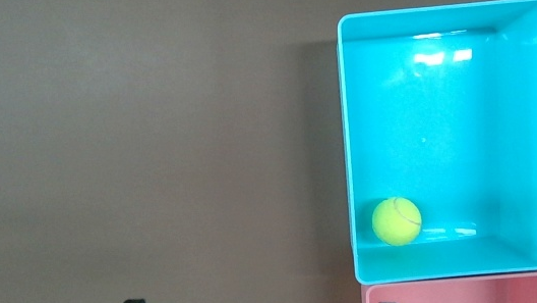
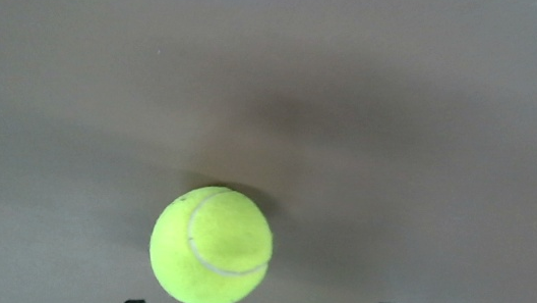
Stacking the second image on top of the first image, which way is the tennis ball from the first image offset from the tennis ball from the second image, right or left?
right
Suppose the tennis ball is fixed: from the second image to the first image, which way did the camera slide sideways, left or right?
left
